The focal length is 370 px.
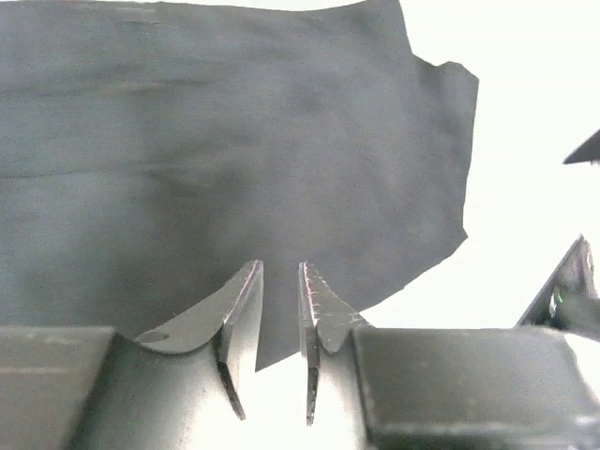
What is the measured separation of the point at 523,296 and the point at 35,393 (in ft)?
1.592

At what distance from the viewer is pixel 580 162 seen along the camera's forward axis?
0.310m

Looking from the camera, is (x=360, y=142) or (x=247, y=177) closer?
(x=247, y=177)

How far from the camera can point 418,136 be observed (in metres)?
0.293

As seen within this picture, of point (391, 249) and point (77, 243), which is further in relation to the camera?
point (391, 249)

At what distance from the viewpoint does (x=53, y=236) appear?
0.166 metres

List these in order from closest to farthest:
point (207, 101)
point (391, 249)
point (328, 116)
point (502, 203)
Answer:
point (207, 101) → point (328, 116) → point (391, 249) → point (502, 203)

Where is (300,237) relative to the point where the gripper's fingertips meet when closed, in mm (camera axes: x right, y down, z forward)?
(10, -11, 91)

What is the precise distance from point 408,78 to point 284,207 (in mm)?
145

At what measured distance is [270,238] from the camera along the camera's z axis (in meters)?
0.228

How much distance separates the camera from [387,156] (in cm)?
27.8

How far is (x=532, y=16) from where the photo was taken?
0.348 meters

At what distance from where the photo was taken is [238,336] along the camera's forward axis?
104 millimetres

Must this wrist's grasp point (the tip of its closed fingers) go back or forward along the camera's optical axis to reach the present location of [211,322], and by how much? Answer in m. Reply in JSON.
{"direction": "back", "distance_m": 0.065}

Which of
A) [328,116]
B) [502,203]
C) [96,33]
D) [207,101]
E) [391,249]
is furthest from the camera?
[502,203]

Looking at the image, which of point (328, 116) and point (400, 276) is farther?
point (400, 276)

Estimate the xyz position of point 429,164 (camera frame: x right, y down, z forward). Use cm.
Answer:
(11.4, -5.3, 30.5)

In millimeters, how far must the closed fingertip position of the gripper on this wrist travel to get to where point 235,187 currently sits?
80

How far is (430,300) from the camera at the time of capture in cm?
33.1

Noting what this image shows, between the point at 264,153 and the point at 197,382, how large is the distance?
0.172 metres

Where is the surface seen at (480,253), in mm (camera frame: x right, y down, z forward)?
(185, 25, 361)

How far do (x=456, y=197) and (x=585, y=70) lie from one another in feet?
0.837

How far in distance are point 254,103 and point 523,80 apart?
0.293 meters

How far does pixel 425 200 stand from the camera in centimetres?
30.7

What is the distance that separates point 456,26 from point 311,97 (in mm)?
156

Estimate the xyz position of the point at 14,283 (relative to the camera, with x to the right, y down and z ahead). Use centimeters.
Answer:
(-12.2, 2.4, 16.0)

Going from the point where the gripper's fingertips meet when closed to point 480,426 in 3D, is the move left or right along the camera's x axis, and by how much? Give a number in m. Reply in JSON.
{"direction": "right", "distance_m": 0.020}
